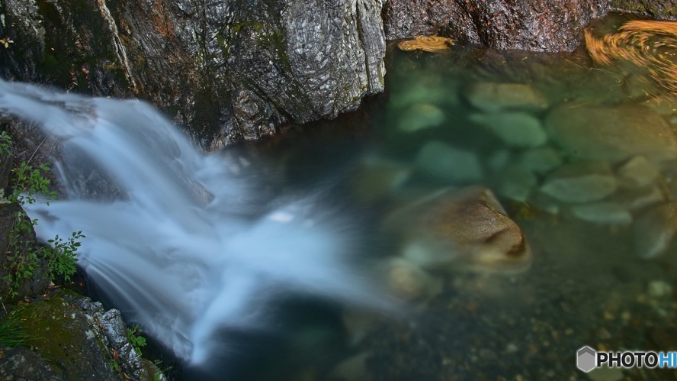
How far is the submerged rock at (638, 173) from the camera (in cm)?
519.5
